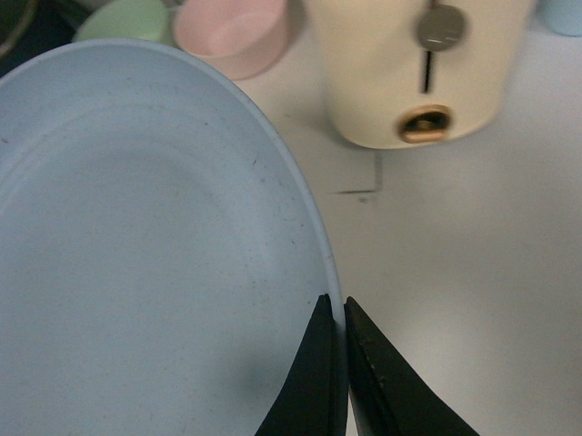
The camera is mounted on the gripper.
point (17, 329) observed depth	15.7 cm
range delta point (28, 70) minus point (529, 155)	-12.3 cm
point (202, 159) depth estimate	13.4 cm
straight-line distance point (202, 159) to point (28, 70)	8.3 cm
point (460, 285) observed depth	24.2 cm
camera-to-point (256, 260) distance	12.2 cm
